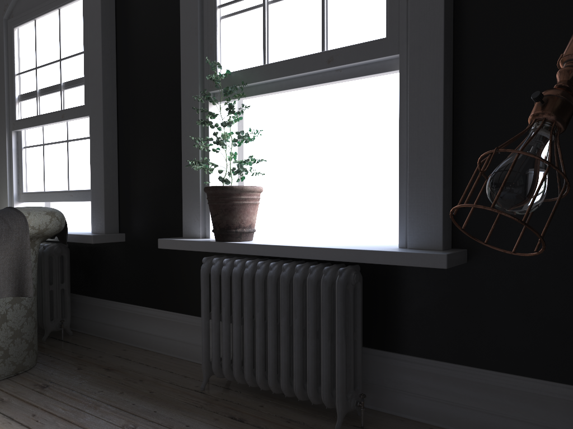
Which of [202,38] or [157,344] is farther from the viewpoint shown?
[157,344]

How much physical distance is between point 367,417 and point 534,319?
991mm

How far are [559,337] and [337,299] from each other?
3.31ft

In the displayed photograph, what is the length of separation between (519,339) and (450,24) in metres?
1.55

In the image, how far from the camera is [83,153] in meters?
4.38

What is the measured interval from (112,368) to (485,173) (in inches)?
108

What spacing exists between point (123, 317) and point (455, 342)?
2742 mm

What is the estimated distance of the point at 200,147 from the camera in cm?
317

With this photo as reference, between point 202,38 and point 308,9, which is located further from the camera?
point 202,38

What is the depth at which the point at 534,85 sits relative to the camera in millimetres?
2256

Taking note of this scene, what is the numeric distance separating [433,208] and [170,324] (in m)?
2.25

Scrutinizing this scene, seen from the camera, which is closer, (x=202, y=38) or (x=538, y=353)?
(x=538, y=353)

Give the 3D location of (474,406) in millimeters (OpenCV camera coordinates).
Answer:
(923, 899, 2440)

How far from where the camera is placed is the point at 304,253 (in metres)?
2.68

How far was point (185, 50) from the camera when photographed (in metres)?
3.41

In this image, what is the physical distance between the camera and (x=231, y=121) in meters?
2.93

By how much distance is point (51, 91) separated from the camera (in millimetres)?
4557

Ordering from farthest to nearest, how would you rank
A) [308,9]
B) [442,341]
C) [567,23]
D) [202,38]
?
[202,38] > [308,9] > [442,341] > [567,23]

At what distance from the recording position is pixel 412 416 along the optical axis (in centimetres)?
261

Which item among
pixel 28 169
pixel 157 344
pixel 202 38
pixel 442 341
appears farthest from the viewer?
pixel 28 169

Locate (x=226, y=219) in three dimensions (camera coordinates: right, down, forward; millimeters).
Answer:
(-366, -28, 3019)

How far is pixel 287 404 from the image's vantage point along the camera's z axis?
282 centimetres

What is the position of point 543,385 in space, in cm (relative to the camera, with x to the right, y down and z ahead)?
(117, 74, 227)
